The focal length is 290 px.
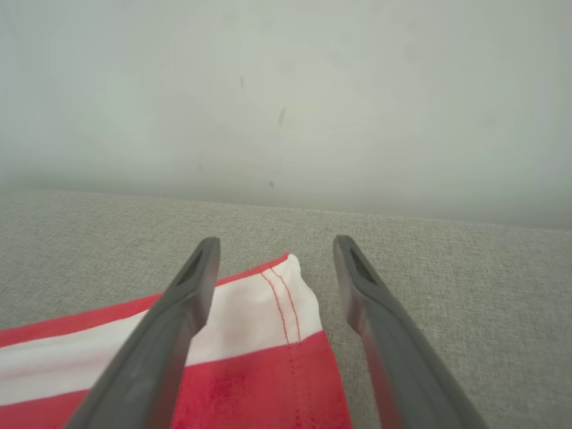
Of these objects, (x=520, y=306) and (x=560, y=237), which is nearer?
(x=520, y=306)

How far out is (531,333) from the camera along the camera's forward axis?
0.11m

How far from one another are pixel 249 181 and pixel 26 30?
0.940 ft

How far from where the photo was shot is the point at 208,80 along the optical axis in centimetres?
29.6

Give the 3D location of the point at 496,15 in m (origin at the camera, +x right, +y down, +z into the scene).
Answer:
(0.146, -0.138, 0.202)

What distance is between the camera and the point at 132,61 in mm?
303

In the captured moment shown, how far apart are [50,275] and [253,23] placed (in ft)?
0.81

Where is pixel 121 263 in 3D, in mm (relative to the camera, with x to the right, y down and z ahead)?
(-107, 32, 186)

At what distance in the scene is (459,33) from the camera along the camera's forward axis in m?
0.21

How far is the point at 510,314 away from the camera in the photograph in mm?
120

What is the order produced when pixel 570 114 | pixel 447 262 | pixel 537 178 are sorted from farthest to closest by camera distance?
pixel 537 178 → pixel 570 114 → pixel 447 262

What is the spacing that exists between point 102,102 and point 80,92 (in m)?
0.03

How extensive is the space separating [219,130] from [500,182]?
0.30 meters

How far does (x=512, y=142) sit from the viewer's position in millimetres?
254

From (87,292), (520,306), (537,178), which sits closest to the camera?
(520,306)

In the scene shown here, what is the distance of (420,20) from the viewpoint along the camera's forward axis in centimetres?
21.7

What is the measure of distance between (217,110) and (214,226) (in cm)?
16.7

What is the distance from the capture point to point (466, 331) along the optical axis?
118 millimetres

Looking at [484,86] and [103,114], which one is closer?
[484,86]

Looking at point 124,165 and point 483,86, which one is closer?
point 483,86

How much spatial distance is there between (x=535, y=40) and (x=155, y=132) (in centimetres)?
37.1

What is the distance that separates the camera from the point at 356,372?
11.0 cm

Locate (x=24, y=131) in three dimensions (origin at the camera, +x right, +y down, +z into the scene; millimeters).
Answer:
(-389, -124, 428)
